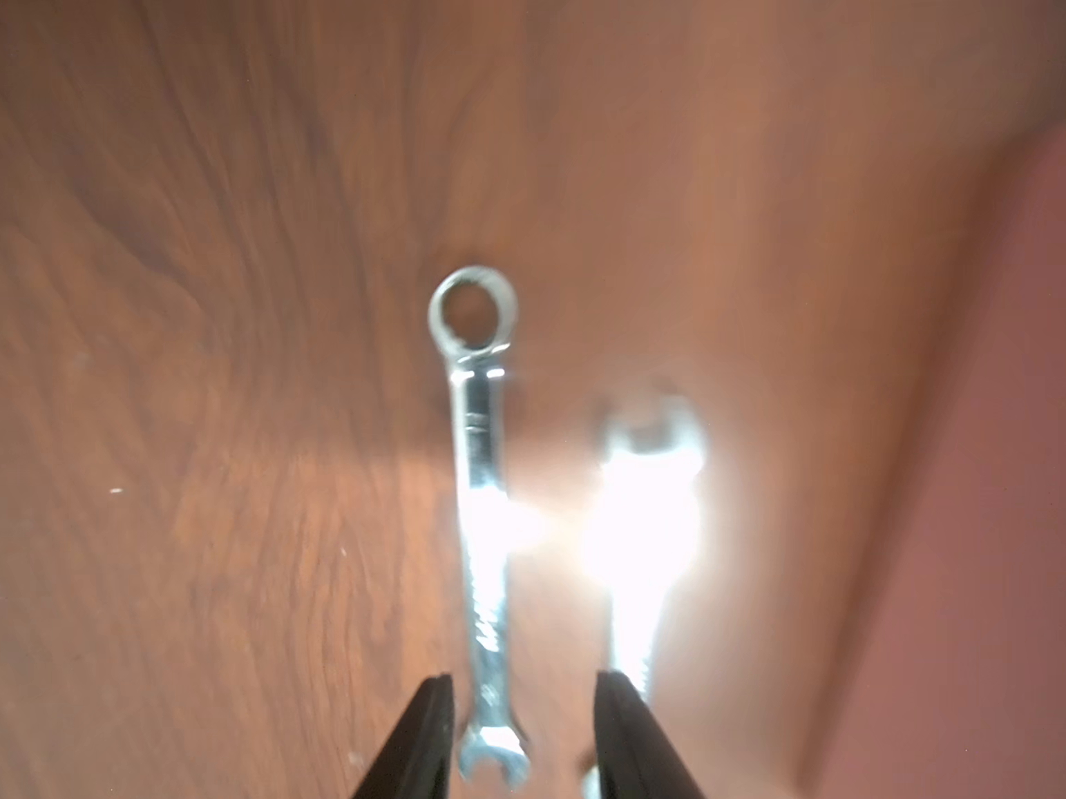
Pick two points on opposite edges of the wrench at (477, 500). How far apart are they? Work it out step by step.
Real span ≈ 16.6 cm
Edges: (471, 266), (485, 758)
Span in the image = √((485 − 471)² + (758 − 266)²) = 492 px
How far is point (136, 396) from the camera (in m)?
0.139
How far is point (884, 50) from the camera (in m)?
0.112
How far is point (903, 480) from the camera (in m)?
0.142
